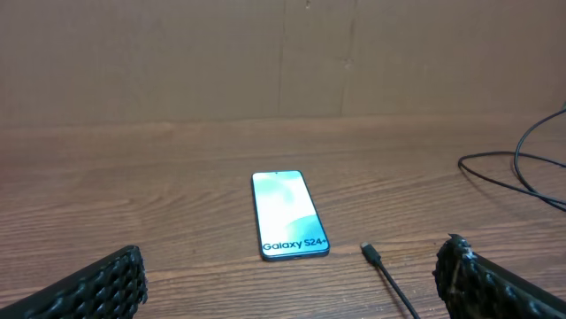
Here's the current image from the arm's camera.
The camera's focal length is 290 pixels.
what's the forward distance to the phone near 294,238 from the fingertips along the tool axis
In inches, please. 6.9 in
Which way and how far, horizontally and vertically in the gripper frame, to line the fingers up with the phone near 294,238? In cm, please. 1.2 cm right, then 14.5 cm down
